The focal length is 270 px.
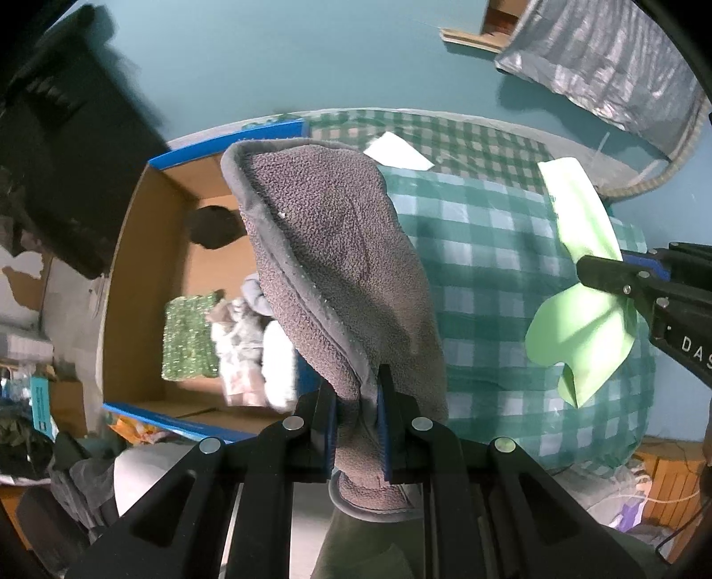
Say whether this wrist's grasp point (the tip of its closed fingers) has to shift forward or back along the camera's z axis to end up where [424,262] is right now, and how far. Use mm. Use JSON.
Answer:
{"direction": "forward", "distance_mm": 179}

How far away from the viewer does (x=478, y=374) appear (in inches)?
10.86

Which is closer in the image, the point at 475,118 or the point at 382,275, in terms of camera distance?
the point at 382,275

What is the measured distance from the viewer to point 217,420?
0.229m

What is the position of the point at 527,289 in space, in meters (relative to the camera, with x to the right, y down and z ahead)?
(0.218, -0.013, 0.295)

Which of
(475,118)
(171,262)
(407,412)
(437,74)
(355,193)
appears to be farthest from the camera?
(475,118)

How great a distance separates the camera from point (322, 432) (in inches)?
2.91

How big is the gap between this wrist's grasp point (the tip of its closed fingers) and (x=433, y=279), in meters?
0.204

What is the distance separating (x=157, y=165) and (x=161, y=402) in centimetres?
30.5

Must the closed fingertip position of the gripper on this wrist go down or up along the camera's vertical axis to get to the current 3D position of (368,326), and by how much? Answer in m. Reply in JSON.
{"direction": "up", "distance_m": 0.023}

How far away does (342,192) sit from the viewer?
11.2 cm

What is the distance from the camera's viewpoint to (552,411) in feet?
0.839

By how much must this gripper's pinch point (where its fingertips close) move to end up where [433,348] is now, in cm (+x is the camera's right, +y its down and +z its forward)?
(4.4, -0.8, 1.6)

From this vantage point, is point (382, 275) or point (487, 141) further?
point (487, 141)

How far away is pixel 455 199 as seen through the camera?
327 millimetres

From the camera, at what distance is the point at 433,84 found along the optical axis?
1.985 ft

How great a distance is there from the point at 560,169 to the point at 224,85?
0.931 metres

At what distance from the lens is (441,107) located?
0.693 m

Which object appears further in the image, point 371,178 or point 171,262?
point 171,262

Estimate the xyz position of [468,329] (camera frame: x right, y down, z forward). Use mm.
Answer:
(128, 34, 289)

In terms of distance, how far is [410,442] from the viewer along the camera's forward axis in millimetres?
73

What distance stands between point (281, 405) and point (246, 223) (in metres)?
0.212

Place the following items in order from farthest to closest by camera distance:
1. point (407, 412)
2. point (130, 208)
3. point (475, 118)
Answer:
point (475, 118), point (130, 208), point (407, 412)

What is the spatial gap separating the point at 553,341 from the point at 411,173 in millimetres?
294

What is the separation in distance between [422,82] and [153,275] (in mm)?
836

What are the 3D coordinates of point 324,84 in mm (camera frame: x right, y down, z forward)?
(-93, -650, 635)

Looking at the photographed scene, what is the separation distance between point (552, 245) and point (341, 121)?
742mm
